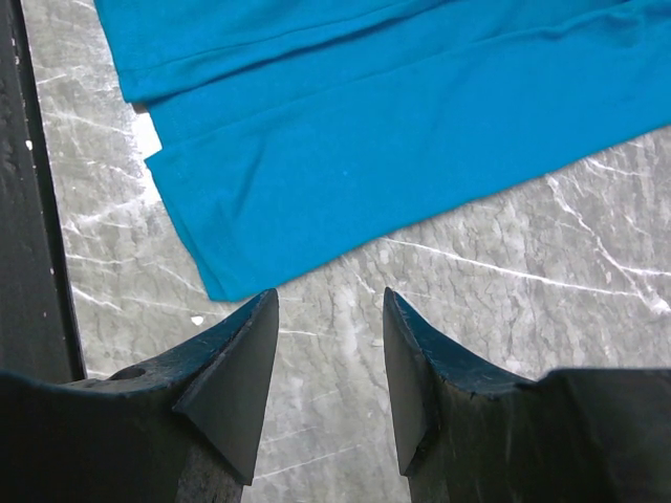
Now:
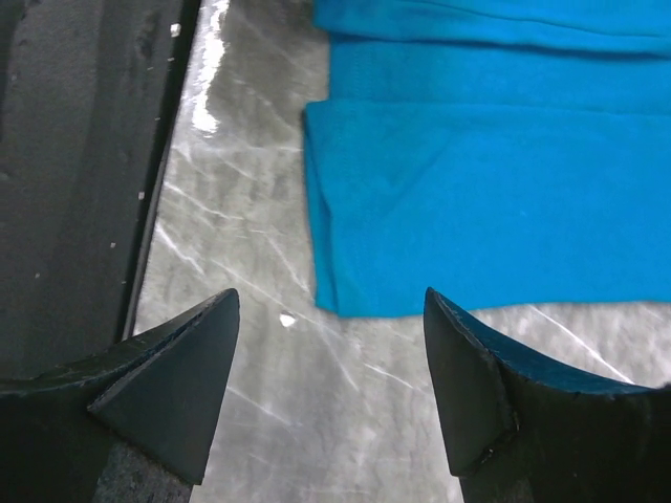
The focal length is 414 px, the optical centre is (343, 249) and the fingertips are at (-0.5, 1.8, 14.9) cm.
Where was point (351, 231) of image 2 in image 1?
[213, 237]
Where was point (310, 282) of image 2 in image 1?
[203, 285]
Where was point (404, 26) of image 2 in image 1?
[192, 75]
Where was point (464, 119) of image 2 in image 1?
[267, 123]
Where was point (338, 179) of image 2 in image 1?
[189, 204]
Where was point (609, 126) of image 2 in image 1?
[383, 84]
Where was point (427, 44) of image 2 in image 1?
[220, 80]
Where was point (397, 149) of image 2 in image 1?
[225, 164]
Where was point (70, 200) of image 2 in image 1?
[1, 294]
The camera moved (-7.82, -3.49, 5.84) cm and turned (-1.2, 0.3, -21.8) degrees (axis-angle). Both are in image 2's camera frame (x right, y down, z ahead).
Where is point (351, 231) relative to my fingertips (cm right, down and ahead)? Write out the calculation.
Same point in image 1: (213, 237)
Lens distortion: small
Corrected for the turn = (213, 237) rotated by (1.2, -0.3, 21.8) degrees = (226, 180)
Shift in x = 226 - 351 = -125 px
Pixels from centre = 226 - 343 = -117 px
Depth = (focal length × move right - pixels from centre × move ahead) / shift = (414 × (-7.82) - (-117) × 5.84) / (-125) = (-3237.48 - (-683.28)) / (-125) = -2554.2 / (-125) = 20.4 cm
Right of the camera = (x - centre x) × depth / focal length = (351 - 343) × 20.4 / 414 = 0.4 cm
Down from the camera = (y - centre y) × depth / focal length = (231 - 249) × 20.4 / 414 = -0.9 cm
From the fingertips = (right, down, depth) - fingertips = (0.4, -0.9, 20.4) - (-0.5, 1.8, 14.9) = (0.9, -2.7, 5.5) cm
Would closing now pinch that exact spot? no
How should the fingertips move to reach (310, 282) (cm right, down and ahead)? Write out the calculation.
Same point in image 1: (203, 285)
Lens distortion: small
Corrected for the turn = (203, 285) rotated by (1.2, -0.3, 21.8) degrees = (199, 222)
Shift in x = 199 - 310 = -111 px
Pixels from centre = 199 - 343 = -144 px
Depth = (focal length × move right - pixels from centre × move ahead) / shift = (414 × (-7.82) - (-144) × 5.84) / (-111) = (-3237.48 - (-840.96)) / (-111) = -2396.52 / (-111) = 21.6 cm
Right of the camera = (x - centre x) × depth / focal length = (310 - 343) × 21.6 / 414 = -1.7 cm
Down from the camera = (y - centre y) × depth / focal length = (282 - 249) × 21.6 / 414 = 1.7 cm
From the fingertips = (right, down, depth) - fingertips = (-1.7, 1.7, 21.6) - (-0.5, 1.8, 14.9) = (-1.2, -0.1, 6.7) cm
Would closing now pinch that exact spot? no
